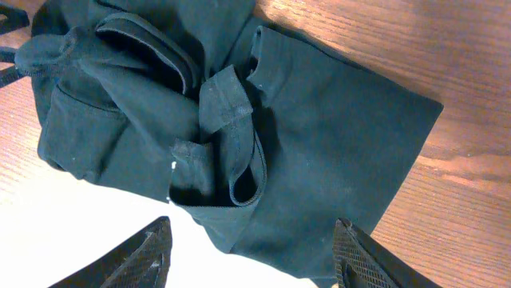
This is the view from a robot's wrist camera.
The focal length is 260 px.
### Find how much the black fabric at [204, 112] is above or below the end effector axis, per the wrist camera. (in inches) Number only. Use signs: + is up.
0.3

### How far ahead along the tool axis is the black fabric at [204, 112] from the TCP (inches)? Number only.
4.9

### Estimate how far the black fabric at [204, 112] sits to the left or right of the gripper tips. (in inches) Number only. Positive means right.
-1.5

